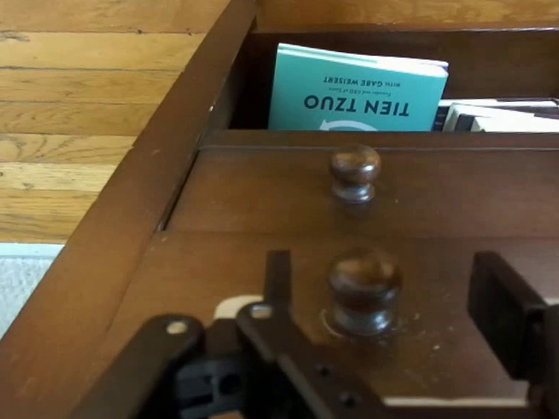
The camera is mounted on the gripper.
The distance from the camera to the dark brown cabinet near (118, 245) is 24 centimetres.
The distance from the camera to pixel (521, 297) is 13 centimetres.
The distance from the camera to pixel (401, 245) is 24 centimetres.
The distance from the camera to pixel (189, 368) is 11 centimetres.
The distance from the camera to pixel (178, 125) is 35 centimetres.
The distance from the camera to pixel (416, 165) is 30 centimetres.
